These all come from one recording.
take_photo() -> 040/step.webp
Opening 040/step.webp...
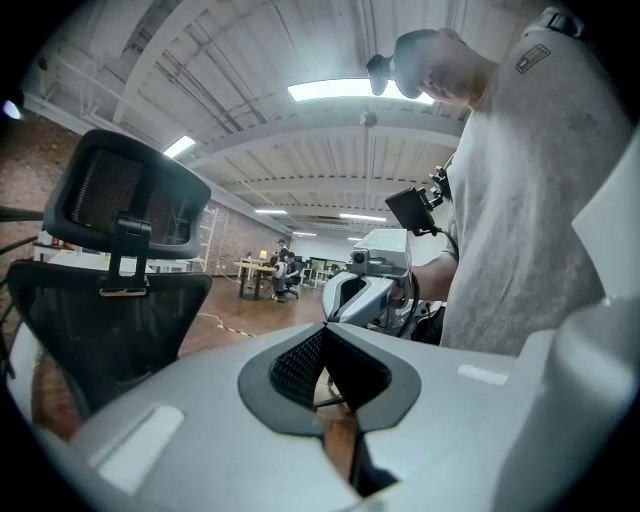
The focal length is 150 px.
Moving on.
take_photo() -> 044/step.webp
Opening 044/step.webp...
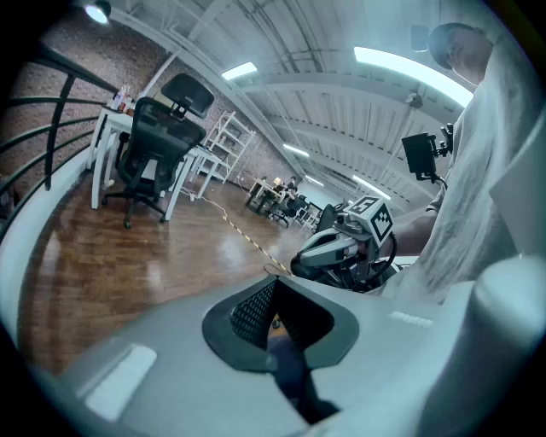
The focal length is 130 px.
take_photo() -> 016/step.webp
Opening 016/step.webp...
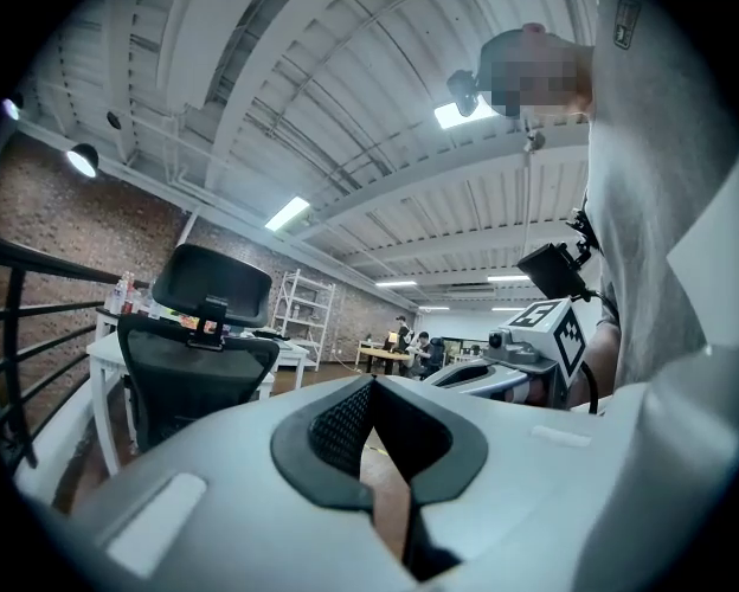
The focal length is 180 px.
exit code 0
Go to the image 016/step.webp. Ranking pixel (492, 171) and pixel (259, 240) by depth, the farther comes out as pixel (259, 240).
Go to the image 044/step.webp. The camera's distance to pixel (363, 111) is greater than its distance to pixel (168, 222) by 0.5 metres.
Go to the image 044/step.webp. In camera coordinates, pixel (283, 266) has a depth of 1.9 metres.
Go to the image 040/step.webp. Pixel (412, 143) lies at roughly 1.8 metres from the camera.
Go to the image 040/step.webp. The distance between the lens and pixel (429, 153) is 1.9 metres.
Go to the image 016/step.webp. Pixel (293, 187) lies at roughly 2.5 metres from the camera.
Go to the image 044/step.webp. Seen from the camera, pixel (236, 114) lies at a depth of 3.5 metres.
